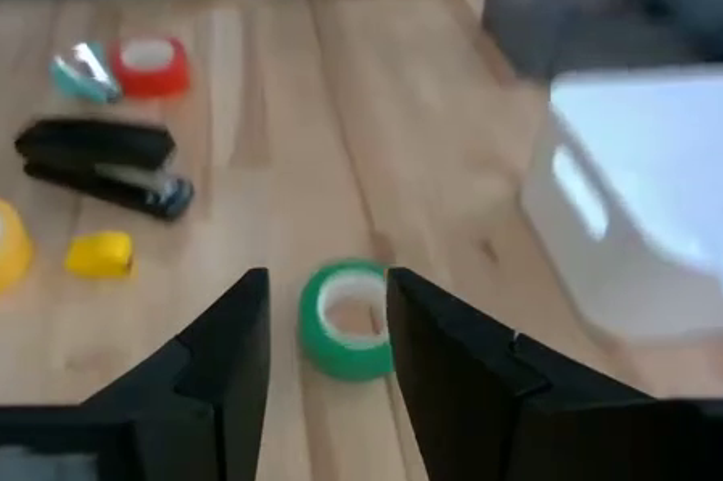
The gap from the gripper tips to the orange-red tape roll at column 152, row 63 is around 375 mm.
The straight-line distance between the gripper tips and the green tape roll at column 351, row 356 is 159 mm.
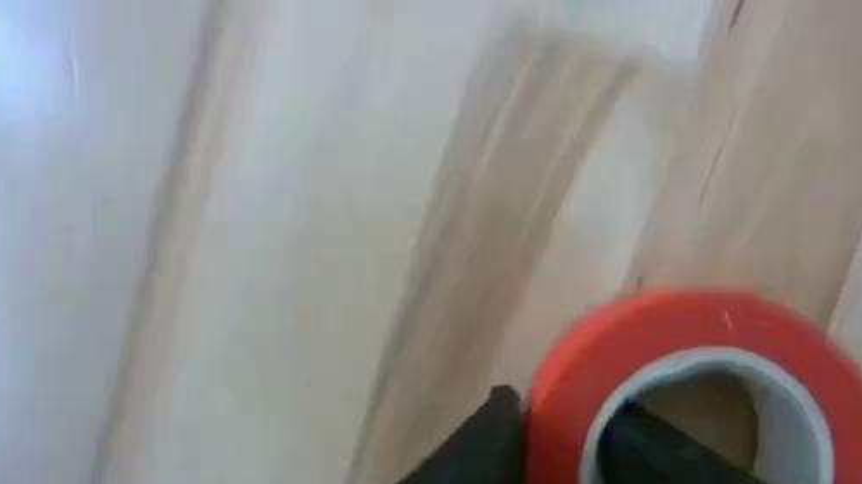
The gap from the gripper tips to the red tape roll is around 28 mm.
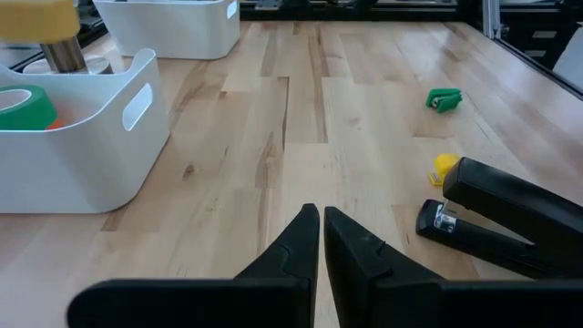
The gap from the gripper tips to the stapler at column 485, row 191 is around 124 mm.
